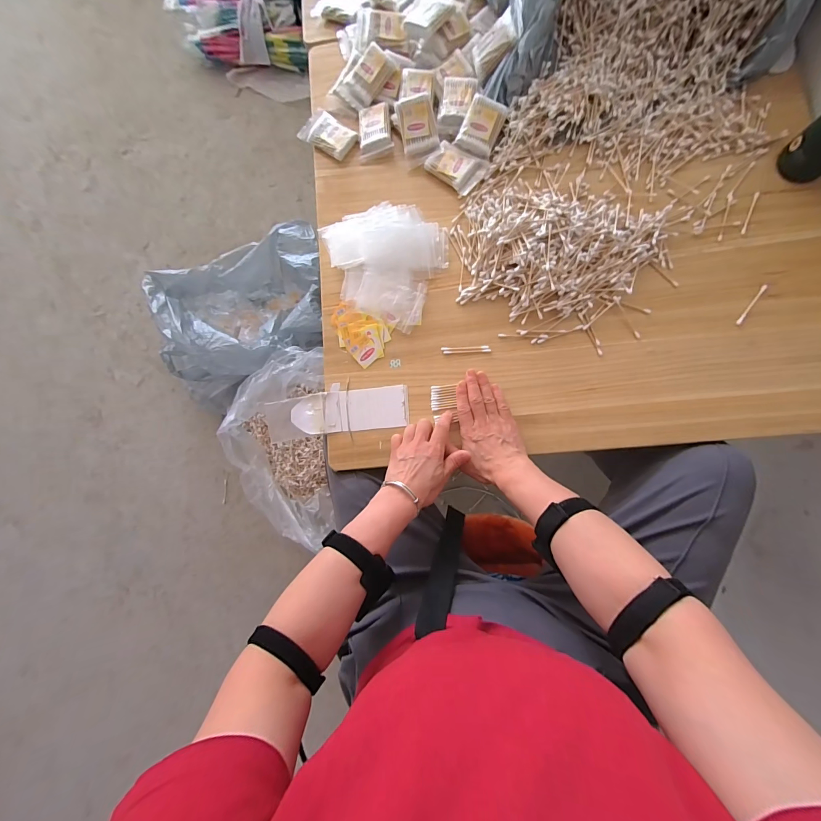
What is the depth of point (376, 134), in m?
0.538
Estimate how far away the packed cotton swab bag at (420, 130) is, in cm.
52.3
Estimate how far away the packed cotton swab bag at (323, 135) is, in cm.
55.7
